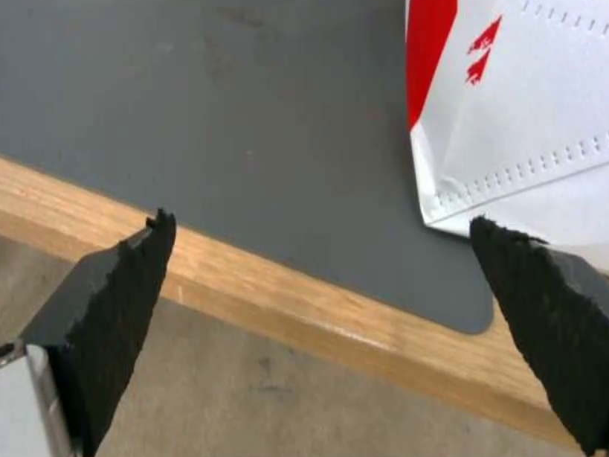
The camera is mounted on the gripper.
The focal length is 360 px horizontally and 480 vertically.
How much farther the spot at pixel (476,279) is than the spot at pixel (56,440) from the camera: 15 cm.
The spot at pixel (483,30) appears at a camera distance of 16 cm.
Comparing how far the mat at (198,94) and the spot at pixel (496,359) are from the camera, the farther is the mat at (198,94).
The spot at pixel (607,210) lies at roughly 18 cm from the camera.
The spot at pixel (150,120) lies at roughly 26 cm from the camera.
